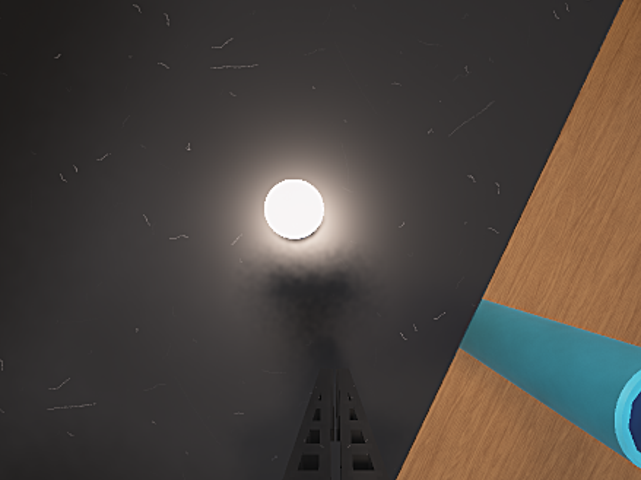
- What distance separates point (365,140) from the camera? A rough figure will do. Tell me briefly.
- Close to 265 mm.
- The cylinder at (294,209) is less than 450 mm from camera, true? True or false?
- True
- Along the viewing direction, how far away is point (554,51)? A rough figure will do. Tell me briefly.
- Point (554,51) sits about 273 mm away.
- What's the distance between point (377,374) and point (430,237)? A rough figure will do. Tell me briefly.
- About 113 mm.
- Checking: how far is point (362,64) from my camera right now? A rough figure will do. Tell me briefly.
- Depth: 265 mm.
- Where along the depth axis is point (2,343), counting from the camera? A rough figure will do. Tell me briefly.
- Estimated at 250 mm.
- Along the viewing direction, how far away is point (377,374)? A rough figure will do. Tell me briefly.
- I'd estimate 262 mm.
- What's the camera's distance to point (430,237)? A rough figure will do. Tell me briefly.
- Around 266 mm.
